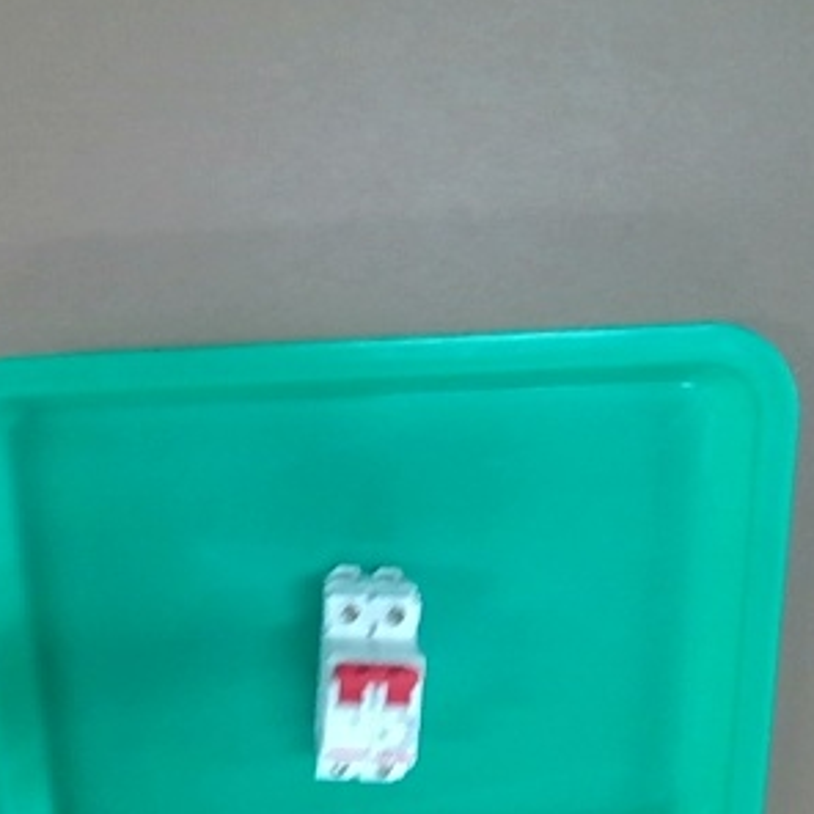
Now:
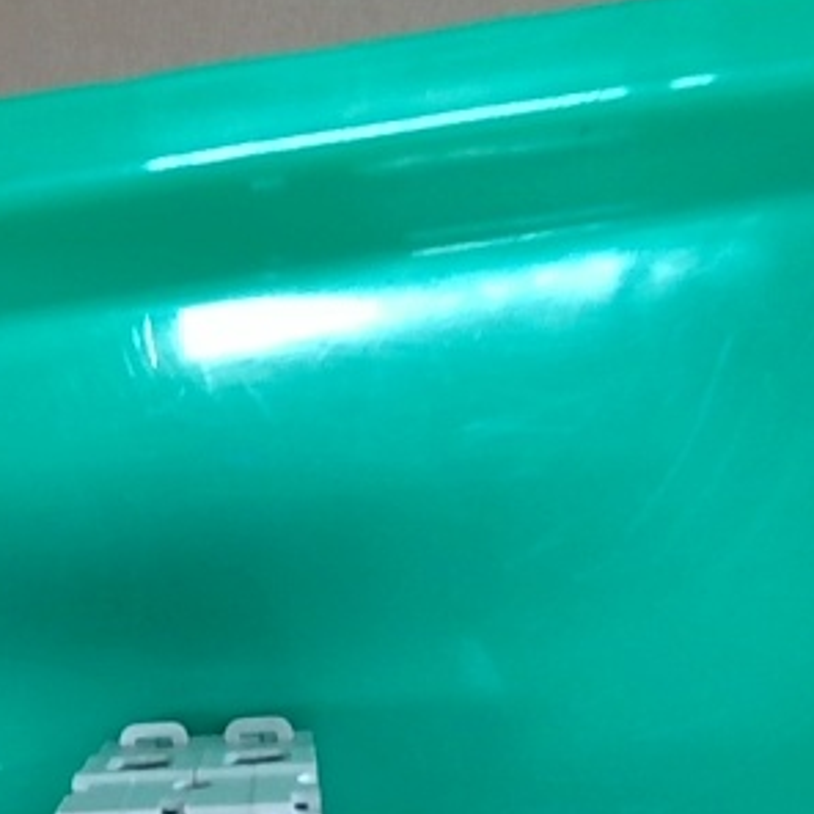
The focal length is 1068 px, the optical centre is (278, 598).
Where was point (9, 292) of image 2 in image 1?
[317, 391]
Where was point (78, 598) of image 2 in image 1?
[325, 512]
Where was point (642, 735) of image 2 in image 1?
[544, 589]
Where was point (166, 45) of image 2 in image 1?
[389, 298]
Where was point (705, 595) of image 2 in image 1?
[576, 535]
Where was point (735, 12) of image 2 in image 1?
[601, 338]
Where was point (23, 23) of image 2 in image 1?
[334, 284]
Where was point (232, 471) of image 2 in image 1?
[393, 467]
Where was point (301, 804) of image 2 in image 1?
[415, 598]
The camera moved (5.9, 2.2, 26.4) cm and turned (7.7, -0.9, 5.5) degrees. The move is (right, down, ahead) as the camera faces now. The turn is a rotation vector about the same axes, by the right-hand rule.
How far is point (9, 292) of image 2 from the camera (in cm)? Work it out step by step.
Same point in image 1: (317, 391)
Lens distortion: small
Corrected for the turn = (317, 391) rotated by (-7.7, 0.9, -5.5) degrees = (320, 533)
Shift in x = 320 - 9 = 311 px
Pixels from centre = 320 - 278 = 42 px
Depth = (focal length * move right - pixels from centre * move ahead) / shift = (1068 * 5.9 - 42 * 26.4) / 311 = (6301.2 - 1108.8) / 311 = 5192.4 / 311 = 16.7 cm
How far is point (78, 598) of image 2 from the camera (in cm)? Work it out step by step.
Same point in image 1: (325, 512)
Lens distortion: small
Corrected for the turn = (325, 512) rotated by (-7.7, 0.9, -5.5) degrees = (340, 651)
Shift in x = 340 - 78 = 262 px
Pixels from centre = 340 - 278 = 62 px
Depth = (focal length * move right - pixels from centre * move ahead) / shift = (1068 * 5.9 - 62 * 26.4) / 262 = (6301.2 - 1636.8) / 262 = 4664.4 / 262 = 17.8 cm
